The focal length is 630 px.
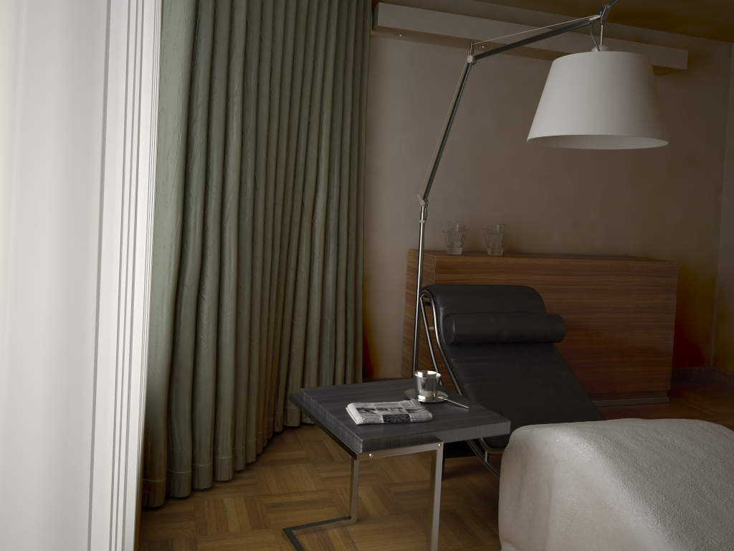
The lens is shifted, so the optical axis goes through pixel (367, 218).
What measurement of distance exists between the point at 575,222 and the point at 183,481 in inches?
118

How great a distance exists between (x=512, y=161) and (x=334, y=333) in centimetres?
167

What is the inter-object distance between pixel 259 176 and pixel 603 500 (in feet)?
5.79

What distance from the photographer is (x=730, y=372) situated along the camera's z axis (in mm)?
4522

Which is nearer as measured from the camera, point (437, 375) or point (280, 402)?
point (437, 375)

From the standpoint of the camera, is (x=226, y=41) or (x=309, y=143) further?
(x=309, y=143)

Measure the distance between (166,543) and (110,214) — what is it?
78.6 inches

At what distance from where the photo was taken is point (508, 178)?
4.11m

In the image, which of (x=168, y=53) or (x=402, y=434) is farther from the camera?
(x=168, y=53)

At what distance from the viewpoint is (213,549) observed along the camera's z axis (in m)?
2.09

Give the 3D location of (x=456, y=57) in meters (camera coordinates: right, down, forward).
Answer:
(0.56, -1.01, 3.96)

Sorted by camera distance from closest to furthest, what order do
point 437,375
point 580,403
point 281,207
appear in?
point 437,375, point 580,403, point 281,207

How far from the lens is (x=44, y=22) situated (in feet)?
1.04

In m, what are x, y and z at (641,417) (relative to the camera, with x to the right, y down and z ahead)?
(1.61, 1.16, 3.71)

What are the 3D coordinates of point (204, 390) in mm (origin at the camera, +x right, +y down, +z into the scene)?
(-634, 672, 2472)

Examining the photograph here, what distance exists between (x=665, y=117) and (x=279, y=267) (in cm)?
307

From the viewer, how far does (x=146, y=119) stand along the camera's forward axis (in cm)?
114

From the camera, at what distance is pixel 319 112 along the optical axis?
3.15m

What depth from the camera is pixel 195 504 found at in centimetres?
239

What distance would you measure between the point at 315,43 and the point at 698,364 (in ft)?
12.0

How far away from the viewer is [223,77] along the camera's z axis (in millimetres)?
2449

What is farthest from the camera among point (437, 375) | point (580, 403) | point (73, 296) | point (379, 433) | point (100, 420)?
point (580, 403)

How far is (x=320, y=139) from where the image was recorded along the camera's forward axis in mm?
3225
